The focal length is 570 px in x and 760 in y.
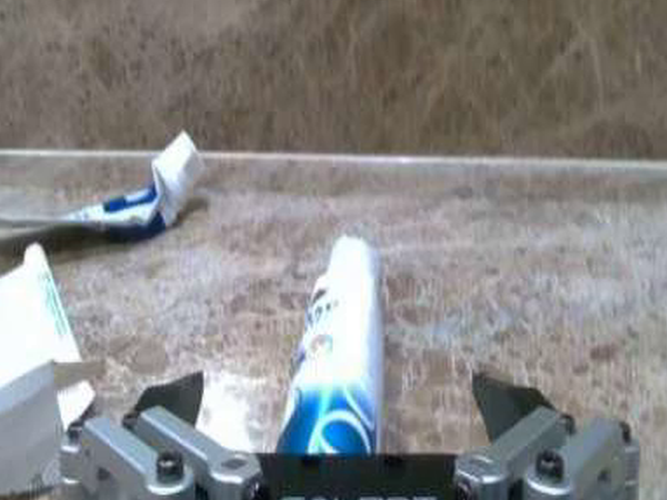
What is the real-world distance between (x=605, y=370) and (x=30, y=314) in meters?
0.262

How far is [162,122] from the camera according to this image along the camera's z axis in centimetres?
42.6

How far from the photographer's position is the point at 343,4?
0.386m

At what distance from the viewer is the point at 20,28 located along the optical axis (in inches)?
16.19

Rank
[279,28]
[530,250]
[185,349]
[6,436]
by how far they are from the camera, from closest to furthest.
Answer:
[6,436] → [185,349] → [530,250] → [279,28]

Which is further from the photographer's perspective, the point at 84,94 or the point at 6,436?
the point at 84,94

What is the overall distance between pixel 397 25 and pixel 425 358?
193mm

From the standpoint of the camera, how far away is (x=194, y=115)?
422 mm

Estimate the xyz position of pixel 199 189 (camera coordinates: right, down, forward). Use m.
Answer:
(-0.095, -0.032, 0.393)

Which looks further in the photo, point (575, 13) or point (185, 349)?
point (575, 13)

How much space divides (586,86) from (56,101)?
0.392 m

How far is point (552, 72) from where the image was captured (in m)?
0.389

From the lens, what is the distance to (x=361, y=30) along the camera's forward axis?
0.391m

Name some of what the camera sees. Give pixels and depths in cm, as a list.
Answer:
- white-and-blue tube [331, 345]: 22.7 cm
- crumpled sachet [122, 206]: 35.2 cm

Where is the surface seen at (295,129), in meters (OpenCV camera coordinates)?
(-0.030, -0.068, 0.419)

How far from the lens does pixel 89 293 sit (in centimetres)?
31.3

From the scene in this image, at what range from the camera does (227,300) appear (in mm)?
309

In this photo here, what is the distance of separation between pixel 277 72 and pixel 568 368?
0.807 ft
